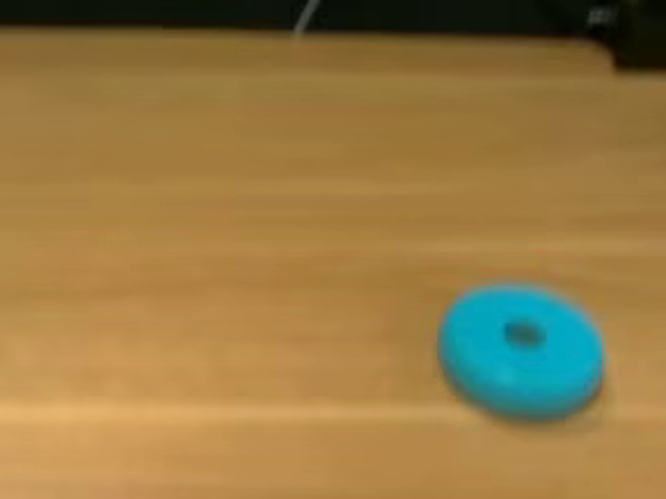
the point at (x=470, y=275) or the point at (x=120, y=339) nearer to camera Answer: Should be the point at (x=120, y=339).
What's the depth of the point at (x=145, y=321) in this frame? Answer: Maybe 36.2 centimetres.
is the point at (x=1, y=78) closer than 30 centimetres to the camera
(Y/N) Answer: N.
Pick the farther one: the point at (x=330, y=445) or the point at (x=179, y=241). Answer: The point at (x=179, y=241) is the farther one.
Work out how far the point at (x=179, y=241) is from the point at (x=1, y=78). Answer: It's about 20.0 centimetres.
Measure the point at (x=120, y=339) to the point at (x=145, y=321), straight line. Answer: approx 1.5 centimetres
